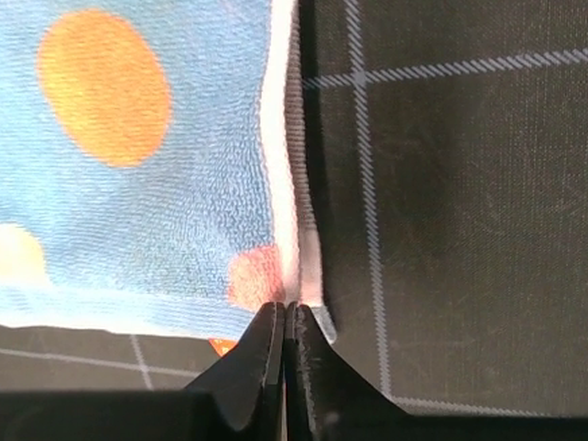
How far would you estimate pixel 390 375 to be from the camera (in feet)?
0.581

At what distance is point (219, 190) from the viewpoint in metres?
0.164

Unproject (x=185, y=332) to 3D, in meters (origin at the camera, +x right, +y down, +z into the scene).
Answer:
(-0.040, 0.041, 0.191)

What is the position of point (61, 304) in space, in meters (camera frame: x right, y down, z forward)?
(-0.090, 0.033, 0.202)

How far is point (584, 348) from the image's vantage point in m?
0.149

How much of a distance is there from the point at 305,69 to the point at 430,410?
11.9 cm

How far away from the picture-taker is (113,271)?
0.189 metres

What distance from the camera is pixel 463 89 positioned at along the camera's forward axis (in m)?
0.135

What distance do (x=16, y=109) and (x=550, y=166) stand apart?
165mm

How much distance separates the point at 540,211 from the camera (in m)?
0.139

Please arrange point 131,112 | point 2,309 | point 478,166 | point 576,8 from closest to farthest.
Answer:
point 576,8 < point 478,166 < point 131,112 < point 2,309

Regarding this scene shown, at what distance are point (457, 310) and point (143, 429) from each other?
141mm

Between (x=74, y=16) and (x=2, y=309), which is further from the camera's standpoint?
(x=2, y=309)

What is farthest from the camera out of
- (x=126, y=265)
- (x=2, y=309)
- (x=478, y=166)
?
(x=2, y=309)

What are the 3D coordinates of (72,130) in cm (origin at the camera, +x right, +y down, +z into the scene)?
(-7.3, -2.9, 17.4)

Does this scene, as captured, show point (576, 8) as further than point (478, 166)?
No

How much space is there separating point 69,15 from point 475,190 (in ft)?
0.418

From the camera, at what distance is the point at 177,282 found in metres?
0.183

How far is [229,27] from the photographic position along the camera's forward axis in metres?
0.144

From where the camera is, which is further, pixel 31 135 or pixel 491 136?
pixel 31 135

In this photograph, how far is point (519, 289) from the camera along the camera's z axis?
0.490 feet

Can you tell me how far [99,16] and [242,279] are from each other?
0.293ft

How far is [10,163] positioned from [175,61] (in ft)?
0.256
